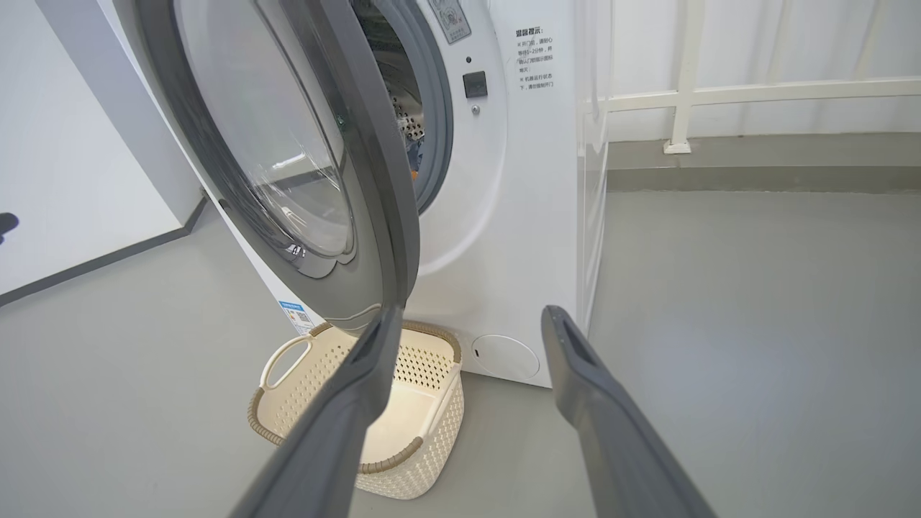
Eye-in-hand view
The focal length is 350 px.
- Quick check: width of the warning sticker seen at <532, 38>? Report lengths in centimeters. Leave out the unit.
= 3.0
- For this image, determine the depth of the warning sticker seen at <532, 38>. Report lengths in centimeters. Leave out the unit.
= 28.5
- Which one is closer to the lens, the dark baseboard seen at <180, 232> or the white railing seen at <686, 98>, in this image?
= white railing
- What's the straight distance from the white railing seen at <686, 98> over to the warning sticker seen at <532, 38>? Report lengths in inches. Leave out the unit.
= 33.4
